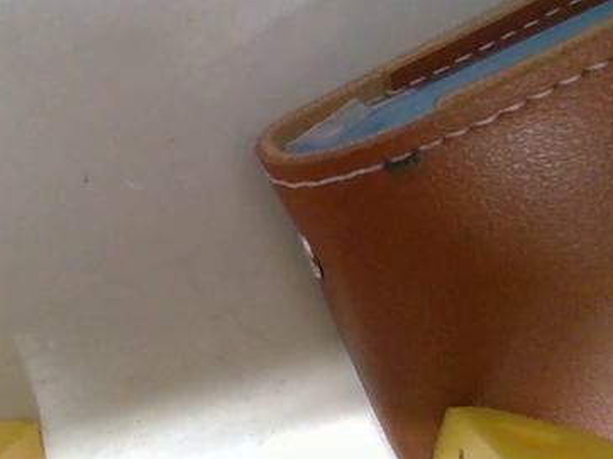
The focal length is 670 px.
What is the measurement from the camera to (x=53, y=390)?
8.4 centimetres

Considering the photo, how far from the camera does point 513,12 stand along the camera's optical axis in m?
0.08

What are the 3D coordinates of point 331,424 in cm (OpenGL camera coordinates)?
(0.3, -2.8, -10.0)

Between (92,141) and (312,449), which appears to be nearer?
(92,141)

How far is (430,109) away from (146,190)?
0.03m

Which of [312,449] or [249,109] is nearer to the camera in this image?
[249,109]

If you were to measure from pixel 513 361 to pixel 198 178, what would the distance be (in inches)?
1.76

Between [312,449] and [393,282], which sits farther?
[312,449]

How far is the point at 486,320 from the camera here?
8.2 centimetres

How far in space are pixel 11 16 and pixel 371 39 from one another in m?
0.04

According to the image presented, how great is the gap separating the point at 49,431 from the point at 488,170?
0.06 meters

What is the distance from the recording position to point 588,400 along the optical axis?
9.2 cm

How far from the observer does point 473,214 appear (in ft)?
0.24

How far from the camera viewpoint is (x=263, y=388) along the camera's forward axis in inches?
3.67

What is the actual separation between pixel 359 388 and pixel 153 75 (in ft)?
0.18

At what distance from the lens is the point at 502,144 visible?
70 millimetres

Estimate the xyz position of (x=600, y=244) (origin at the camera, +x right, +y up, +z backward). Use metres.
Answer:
(0.033, -0.002, -0.080)

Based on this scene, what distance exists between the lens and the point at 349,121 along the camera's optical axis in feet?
0.24

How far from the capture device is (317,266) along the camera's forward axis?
7.8 centimetres

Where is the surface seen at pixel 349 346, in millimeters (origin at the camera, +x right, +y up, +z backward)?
(5, -15, -88)
